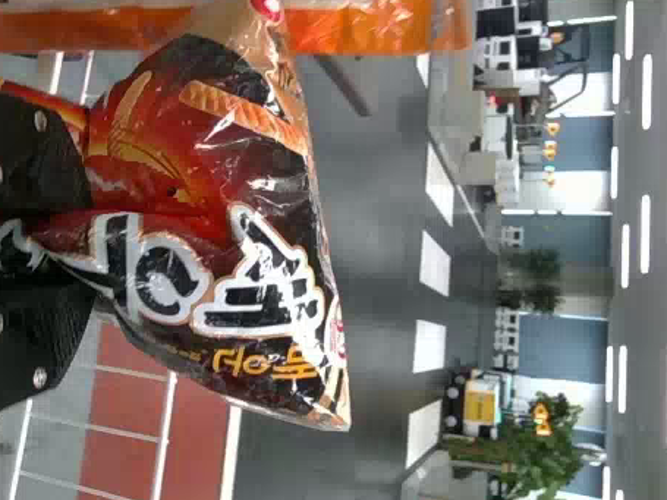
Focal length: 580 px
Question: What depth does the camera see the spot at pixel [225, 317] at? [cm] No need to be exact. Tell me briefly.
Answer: Depth: 14 centimeters.

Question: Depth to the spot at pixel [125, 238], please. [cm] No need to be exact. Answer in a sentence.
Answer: The camera is 14 centimeters from the spot at pixel [125, 238].

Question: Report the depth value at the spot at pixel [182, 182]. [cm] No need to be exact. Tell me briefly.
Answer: Around 15 centimeters.

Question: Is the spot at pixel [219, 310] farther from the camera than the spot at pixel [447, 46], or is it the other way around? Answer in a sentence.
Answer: My answer is the spot at pixel [447, 46].

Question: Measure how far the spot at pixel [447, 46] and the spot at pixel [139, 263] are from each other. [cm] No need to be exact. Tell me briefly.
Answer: About 13 centimeters apart.

